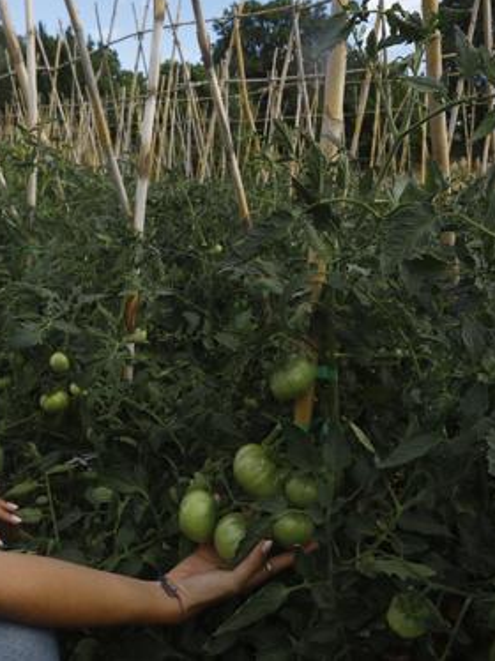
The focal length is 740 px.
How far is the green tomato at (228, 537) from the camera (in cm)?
93.1
